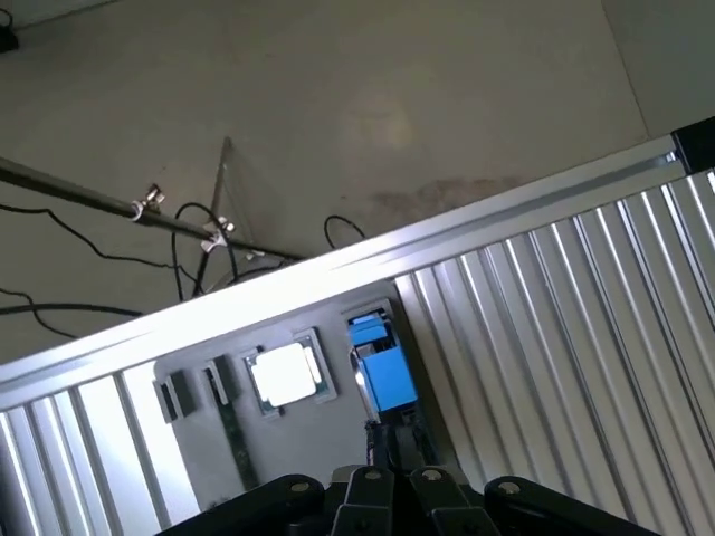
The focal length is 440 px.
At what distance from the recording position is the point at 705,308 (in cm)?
35.5

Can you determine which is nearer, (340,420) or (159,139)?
(340,420)

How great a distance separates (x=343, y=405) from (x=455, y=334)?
10.7 cm

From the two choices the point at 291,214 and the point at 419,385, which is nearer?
the point at 419,385

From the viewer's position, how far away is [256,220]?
1.22 m

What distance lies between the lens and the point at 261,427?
1.148 feet

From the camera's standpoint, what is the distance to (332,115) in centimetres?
123.8

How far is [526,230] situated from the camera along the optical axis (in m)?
0.36

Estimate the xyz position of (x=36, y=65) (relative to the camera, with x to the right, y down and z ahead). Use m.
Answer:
(-0.939, -0.610, 1.275)

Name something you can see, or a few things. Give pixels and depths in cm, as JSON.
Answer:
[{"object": "square silver CPU chip", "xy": [284, 373], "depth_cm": 33.8}]

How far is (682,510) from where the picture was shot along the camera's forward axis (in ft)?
1.15

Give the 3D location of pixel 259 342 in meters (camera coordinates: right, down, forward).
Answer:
(-0.078, 0.056, 0.353)

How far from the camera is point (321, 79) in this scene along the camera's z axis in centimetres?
124.6

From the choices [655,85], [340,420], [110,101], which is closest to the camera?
[340,420]

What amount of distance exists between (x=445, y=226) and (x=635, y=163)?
16.7 cm

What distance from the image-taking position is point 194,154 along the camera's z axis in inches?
48.66

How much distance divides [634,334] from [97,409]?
17.56 inches

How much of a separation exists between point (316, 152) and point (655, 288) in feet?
3.31
